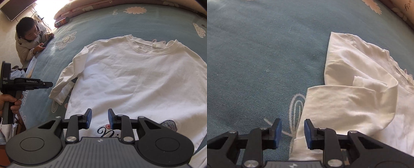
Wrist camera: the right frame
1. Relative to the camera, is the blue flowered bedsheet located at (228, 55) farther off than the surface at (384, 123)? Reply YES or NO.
YES
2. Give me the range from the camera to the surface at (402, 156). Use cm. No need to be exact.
6 cm
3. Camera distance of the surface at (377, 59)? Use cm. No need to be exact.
33 cm
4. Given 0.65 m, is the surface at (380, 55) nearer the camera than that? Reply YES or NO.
YES
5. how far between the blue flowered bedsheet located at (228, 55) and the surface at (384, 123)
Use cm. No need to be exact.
24 cm
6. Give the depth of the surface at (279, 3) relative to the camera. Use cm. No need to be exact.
28 cm
